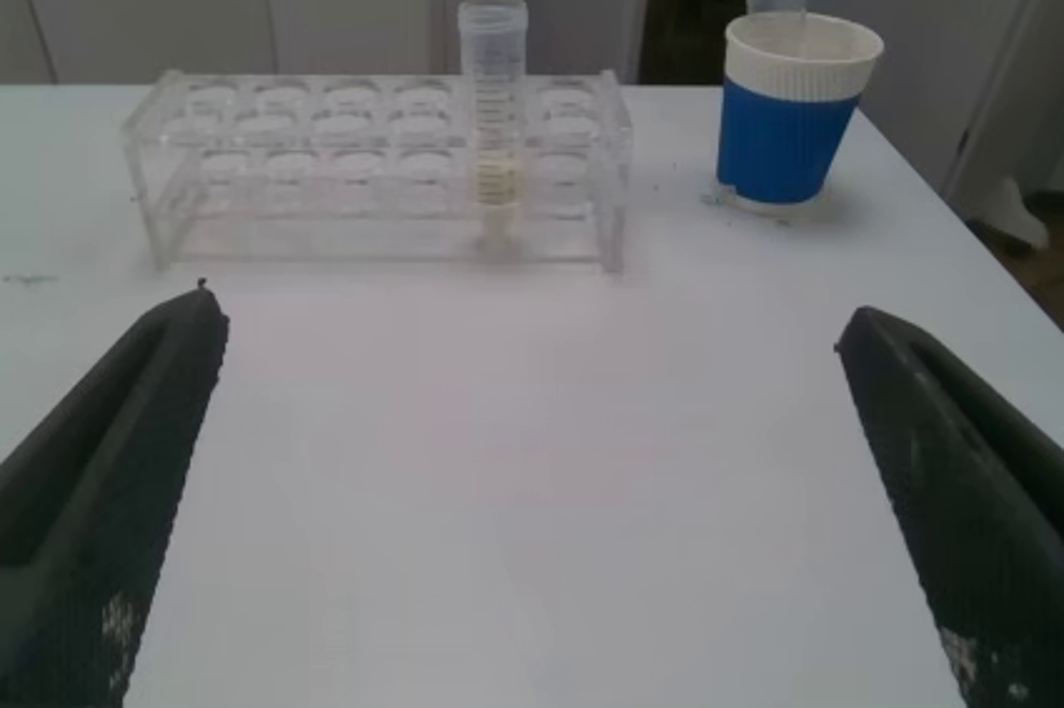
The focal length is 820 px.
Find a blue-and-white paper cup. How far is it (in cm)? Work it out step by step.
Position in the image: (767, 113)
Endpoints: (793, 209), (806, 14)
Span in the image = √((806 - 793)² + (209 - 14)²) = 195 px
Physical span ≈ 10.4 cm
Depth = focal length × physical span / span in the image = 820 × 10.4 / 195 = 43.7 cm
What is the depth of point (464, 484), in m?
0.306
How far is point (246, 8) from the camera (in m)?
1.318
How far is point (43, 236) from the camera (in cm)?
44.5
